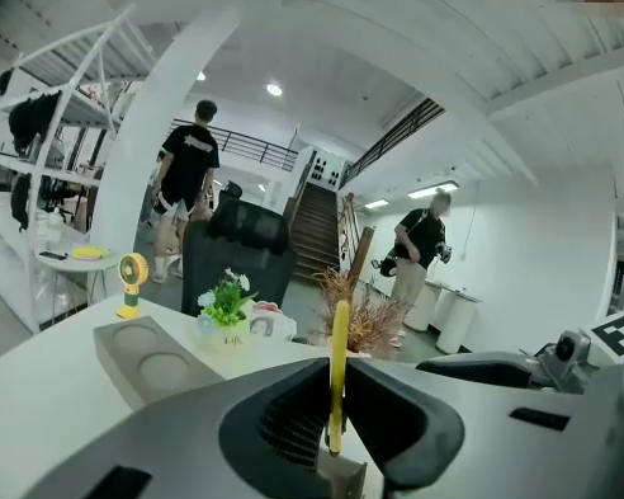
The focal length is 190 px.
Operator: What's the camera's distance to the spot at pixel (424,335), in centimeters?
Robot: 228 cm
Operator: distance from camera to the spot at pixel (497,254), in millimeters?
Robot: 1787 mm
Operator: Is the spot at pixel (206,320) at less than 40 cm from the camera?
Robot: yes
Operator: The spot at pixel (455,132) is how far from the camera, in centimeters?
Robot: 173 cm
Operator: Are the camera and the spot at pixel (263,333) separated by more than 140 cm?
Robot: no
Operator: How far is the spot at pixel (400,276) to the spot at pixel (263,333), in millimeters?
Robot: 1744 mm
